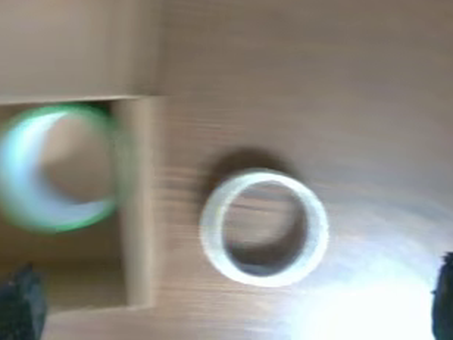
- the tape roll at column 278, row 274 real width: 10.7cm
